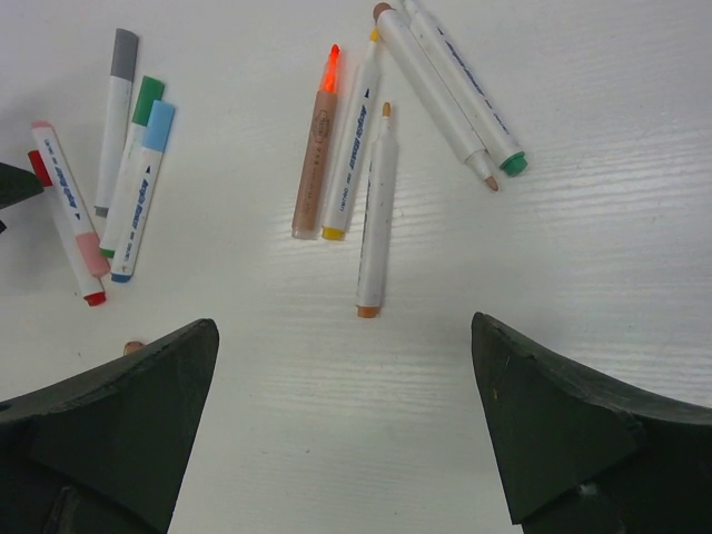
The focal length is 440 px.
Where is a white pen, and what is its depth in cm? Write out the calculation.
Pixel: (352, 145)
Edges: (331, 239), (374, 30)
Apparent size = √((374 − 331)² + (239 − 30)²) = 213 px
Physical size ≈ 11.1 cm
Distance from the camera = focal length × physical size ÷ apparent size = 440 × 11.1 ÷ 213 = 22.9 cm
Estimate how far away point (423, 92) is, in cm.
22.0
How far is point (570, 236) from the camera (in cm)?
20.5
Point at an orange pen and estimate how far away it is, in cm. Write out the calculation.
Pixel: (305, 227)
Edges: (303, 238), (332, 45)
Apparent size = √((332 − 303)² + (238 − 45)²) = 195 px
Physical size ≈ 10.5 cm
Distance from the camera = focal length × physical size ÷ apparent size = 440 × 10.5 ÷ 195 = 23.7 cm
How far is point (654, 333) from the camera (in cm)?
19.5
